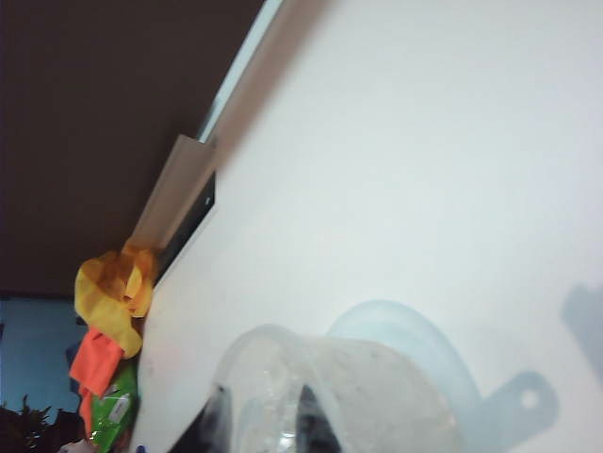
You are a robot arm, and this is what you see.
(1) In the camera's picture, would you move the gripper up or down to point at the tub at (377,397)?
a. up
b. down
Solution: b
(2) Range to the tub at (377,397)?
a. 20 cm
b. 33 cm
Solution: a
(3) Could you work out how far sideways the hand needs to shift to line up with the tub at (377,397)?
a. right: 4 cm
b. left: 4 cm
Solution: a
